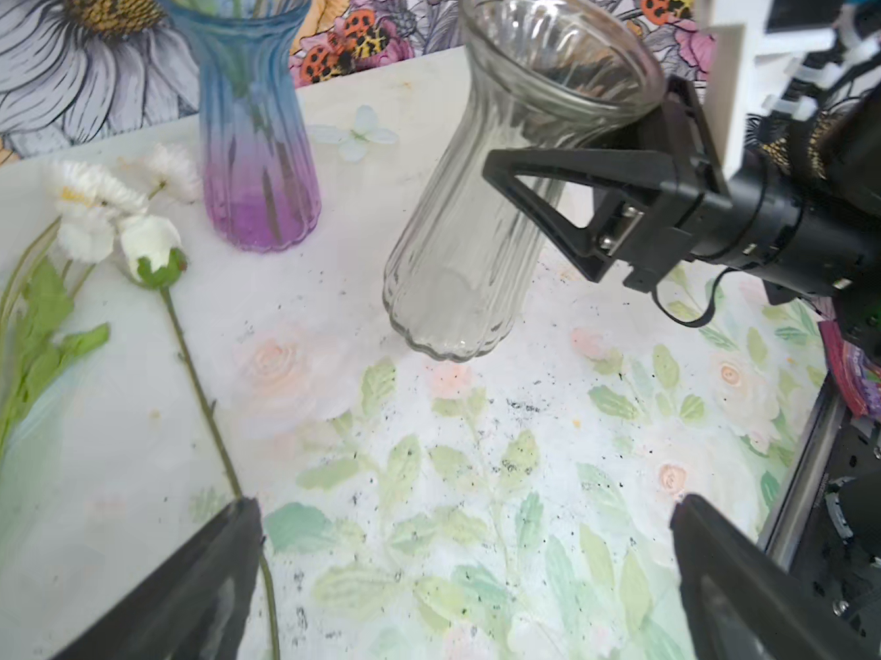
During a right-to-left gripper sweep in the camera's view, is the vase located at (x=548, y=41) reached before or after the gripper's present spot?
[A] before
[B] after
A
If the smooth stem located at (x=205, y=405) is going to bump into the vase located at (x=548, y=41) by moving sideways, it has to move which way in the picture, right or left?
[A] left
[B] right
B
